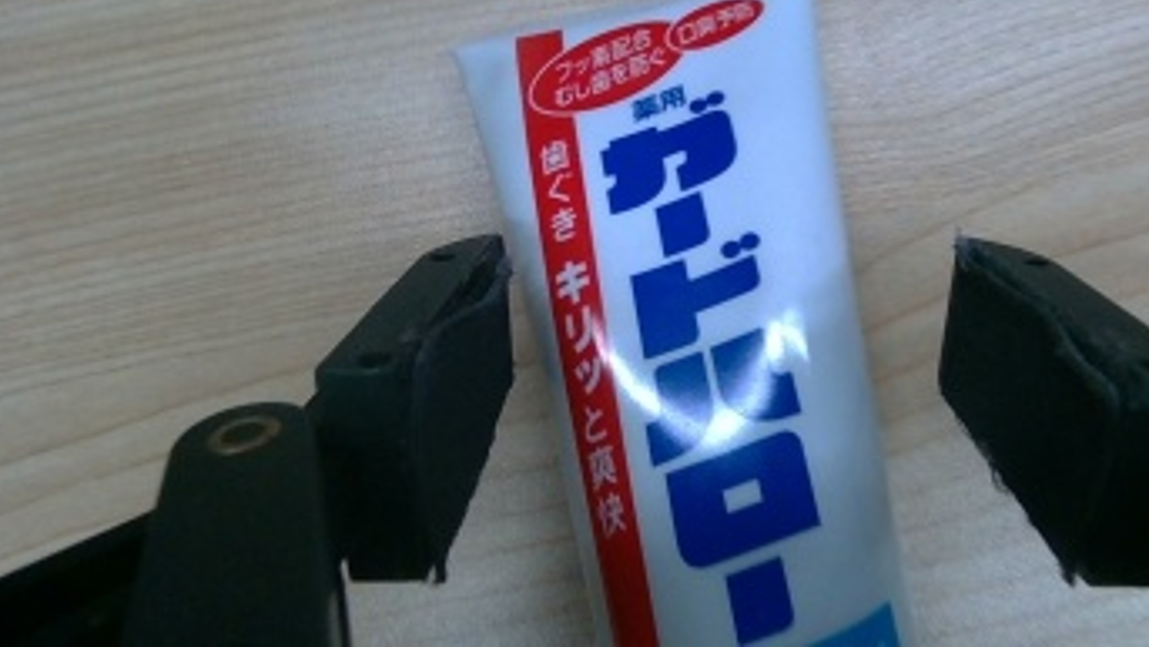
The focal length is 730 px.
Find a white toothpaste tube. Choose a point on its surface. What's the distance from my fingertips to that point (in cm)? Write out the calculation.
Where the fingertips would meet: pixel (722, 293), depth ≈ 11.4 cm
White toothpaste tube: pixel (651, 119), depth ≈ 10.8 cm
Ahead = object depth − fingertip depth = 10.8 − 11.4 = -0.6 cm
Right of the fingertips ≈ -1.1 cm
Down from the fingertips ≈ -2.6 cm
Straight-line distance = √(ahead² + right² + down²) = √((-0.6)² + (-1.1)² + (-2.6)²) = 2.9 cm
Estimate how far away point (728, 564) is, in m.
0.086
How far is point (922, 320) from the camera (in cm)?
12.2
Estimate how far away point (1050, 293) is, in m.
0.081
